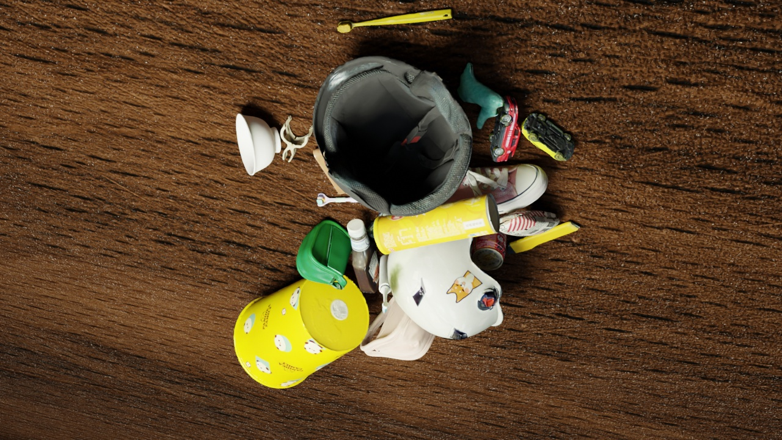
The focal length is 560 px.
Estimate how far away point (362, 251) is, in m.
1.185
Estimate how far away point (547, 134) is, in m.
0.951
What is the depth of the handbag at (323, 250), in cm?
120.5
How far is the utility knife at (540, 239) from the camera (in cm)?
112.9
